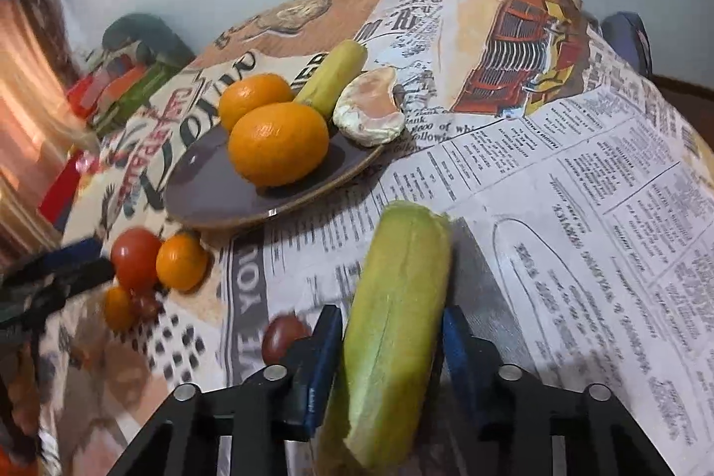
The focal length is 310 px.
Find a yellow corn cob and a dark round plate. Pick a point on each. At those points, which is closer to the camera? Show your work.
Yellow corn cob: at (377, 397), depth ≈ 8.6 cm
Dark round plate: at (203, 195), depth ≈ 19.9 cm
Depths: 8.6 < 19.9
Closer: yellow corn cob
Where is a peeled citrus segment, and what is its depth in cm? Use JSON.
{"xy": [366, 116], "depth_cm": 18.2}
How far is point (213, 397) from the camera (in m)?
0.065
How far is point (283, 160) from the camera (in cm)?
15.9
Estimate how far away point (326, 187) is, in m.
0.157
